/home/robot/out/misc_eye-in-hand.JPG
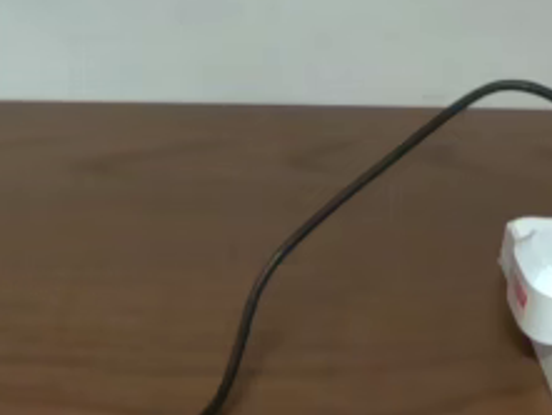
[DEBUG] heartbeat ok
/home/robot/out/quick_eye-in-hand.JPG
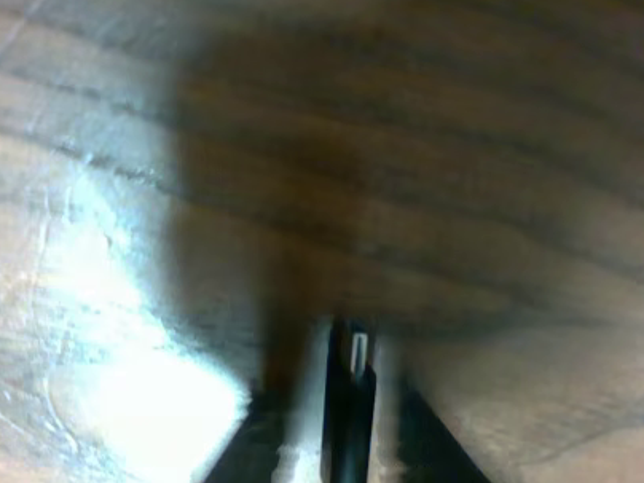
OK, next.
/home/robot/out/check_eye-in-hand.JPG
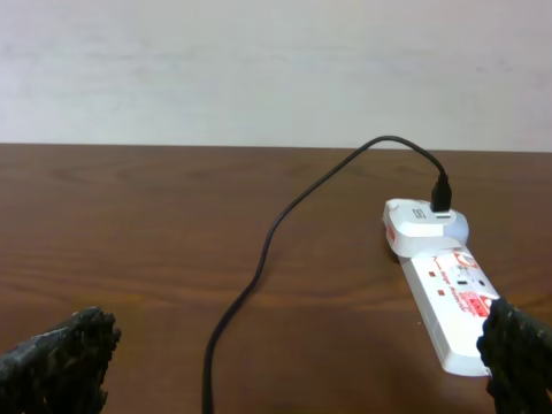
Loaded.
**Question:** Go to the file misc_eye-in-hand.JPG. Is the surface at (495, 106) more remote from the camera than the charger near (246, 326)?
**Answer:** yep

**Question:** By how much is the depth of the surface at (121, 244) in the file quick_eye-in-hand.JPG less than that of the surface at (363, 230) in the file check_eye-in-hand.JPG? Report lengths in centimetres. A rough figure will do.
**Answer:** 33

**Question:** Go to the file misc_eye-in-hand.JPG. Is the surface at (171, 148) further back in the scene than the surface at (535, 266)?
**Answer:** yep

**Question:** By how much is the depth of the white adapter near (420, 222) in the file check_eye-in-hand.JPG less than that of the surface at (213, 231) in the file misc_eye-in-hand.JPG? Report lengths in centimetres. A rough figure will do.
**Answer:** 13

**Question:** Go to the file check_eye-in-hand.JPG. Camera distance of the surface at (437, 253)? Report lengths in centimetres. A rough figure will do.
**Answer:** 32

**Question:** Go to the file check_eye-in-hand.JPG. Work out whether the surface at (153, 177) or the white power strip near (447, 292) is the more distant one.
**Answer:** surface at (153, 177)

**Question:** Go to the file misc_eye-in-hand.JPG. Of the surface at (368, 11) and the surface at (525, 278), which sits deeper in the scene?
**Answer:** surface at (368, 11)

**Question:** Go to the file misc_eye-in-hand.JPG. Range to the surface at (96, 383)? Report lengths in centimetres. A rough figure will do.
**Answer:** 35

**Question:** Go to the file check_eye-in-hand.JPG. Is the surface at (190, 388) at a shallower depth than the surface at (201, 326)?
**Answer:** yep

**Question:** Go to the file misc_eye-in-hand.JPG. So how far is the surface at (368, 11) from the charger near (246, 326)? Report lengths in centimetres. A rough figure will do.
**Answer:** 31

